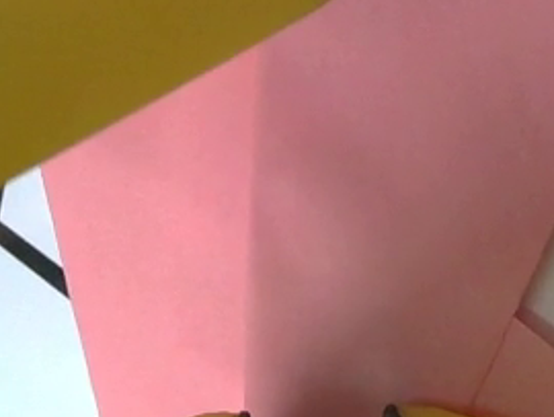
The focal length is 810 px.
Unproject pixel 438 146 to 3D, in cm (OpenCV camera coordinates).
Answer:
(1.8, -0.7, 8.9)

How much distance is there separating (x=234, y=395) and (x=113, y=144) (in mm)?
40

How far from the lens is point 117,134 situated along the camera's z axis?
0.119 metres

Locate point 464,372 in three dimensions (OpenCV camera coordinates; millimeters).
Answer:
(21, 18, 91)

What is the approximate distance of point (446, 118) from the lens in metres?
0.088

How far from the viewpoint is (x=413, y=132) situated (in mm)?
91

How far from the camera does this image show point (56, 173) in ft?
0.423

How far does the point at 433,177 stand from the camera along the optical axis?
0.090 meters

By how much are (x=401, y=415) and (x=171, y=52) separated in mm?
56

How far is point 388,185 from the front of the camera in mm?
94

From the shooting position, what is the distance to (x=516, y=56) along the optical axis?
0.271ft

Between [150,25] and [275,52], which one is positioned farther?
[275,52]

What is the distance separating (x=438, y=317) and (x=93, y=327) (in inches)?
2.34

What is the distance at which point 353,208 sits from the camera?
0.097m

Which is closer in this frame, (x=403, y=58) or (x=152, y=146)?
(x=403, y=58)

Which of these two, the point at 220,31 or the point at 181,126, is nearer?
the point at 220,31

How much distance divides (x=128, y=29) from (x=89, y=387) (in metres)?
0.097
